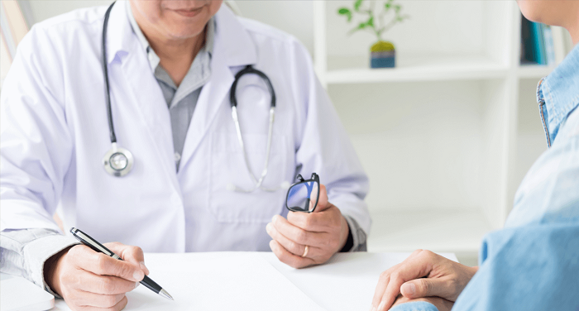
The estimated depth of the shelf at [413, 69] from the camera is 138.5 centimeters.
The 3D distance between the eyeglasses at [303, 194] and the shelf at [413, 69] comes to 58.8 centimeters.
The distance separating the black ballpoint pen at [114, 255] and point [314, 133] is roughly 43.0 centimeters.
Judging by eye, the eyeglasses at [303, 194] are 88.2 centimeters from the camera.
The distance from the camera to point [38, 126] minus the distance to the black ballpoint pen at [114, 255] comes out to 20.7 centimeters.
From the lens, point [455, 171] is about 162.3 centimeters away.
